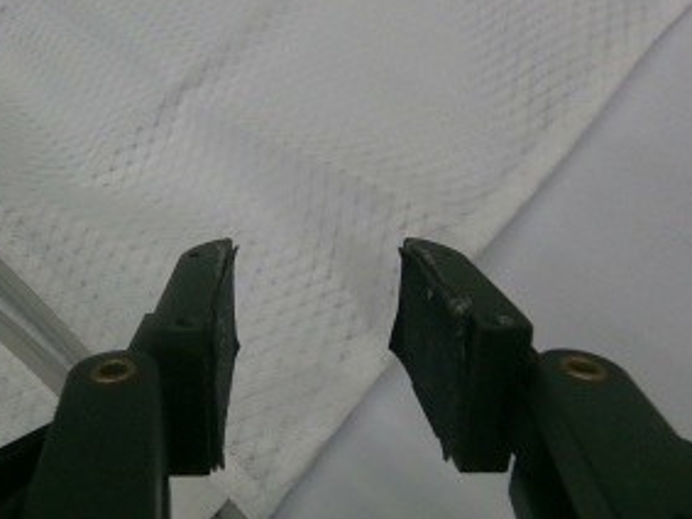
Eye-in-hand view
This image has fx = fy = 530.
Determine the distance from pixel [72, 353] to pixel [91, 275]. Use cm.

2.8 cm

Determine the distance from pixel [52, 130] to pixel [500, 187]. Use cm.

19.0 cm

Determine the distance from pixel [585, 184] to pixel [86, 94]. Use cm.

21.2 cm

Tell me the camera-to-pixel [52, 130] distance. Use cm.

22.5 cm

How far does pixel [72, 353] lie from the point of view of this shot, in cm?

17.5 cm

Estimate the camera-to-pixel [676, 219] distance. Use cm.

18.2 cm

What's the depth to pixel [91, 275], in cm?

18.3 cm

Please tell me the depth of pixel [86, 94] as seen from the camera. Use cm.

23.4 cm

